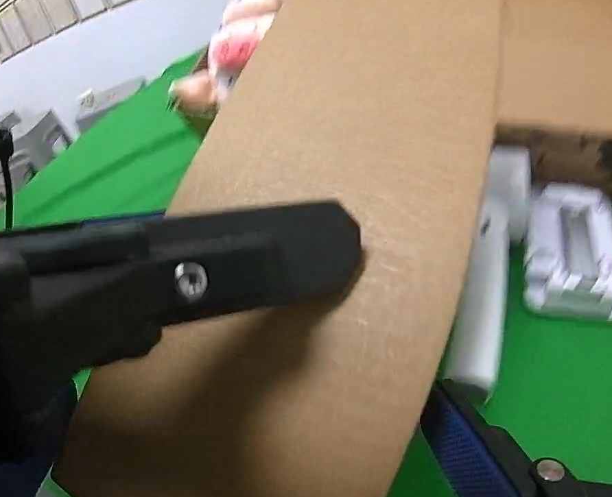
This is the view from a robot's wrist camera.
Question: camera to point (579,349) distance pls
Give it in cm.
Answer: Maybe 19.0 centimeters.

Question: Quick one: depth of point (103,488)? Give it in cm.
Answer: It's roughly 8.4 centimeters from the lens.

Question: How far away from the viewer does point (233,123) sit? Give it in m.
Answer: Estimated at 0.112 meters.

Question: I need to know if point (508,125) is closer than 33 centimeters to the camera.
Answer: yes

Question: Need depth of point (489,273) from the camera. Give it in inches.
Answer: Roughly 7.9 inches from the viewpoint.

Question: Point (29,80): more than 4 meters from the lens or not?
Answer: no

